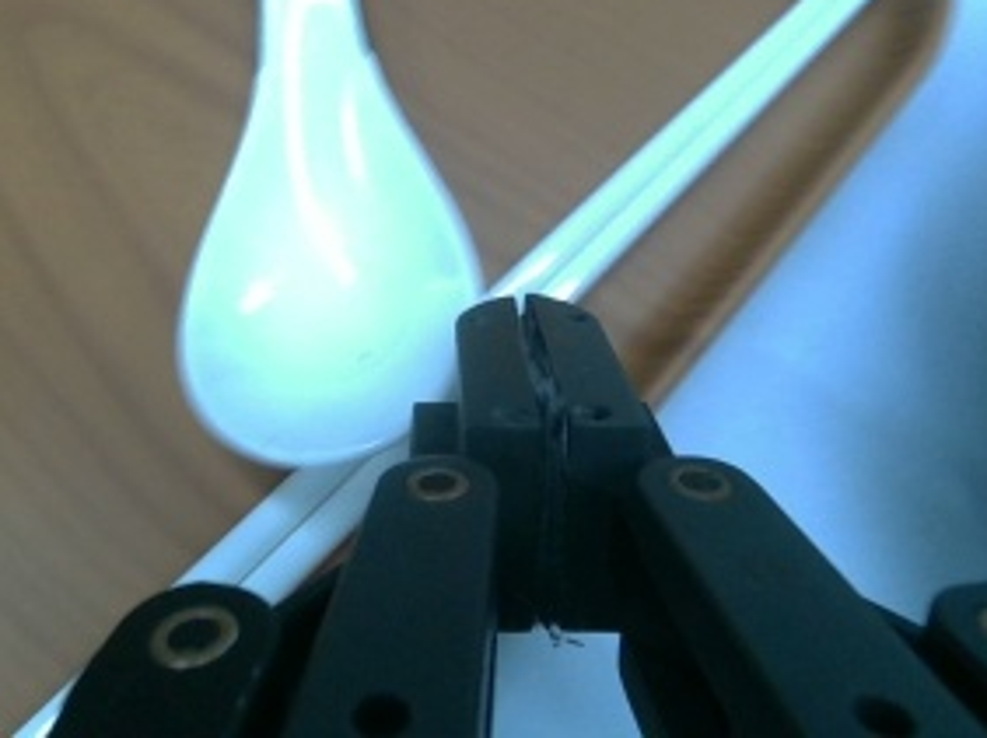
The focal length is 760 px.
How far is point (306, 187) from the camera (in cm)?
13.4
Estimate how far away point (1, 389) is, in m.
0.129
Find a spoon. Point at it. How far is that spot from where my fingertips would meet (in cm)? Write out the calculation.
Where the fingertips would meet: pixel (517, 361), depth ≈ 11.2 cm
Spoon: pixel (330, 285), depth ≈ 13.0 cm
Ahead = object depth - fingertip depth = 13.0 - 11.2 = 1.8 cm
Right of the fingertips ≈ -3.0 cm
Down from the fingertips ≈ -1.2 cm
Distance = √(ahead² + right² + down²) = √(1.8² + (-3.0)² + (-1.2)²) = 3.7 cm
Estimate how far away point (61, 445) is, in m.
0.126
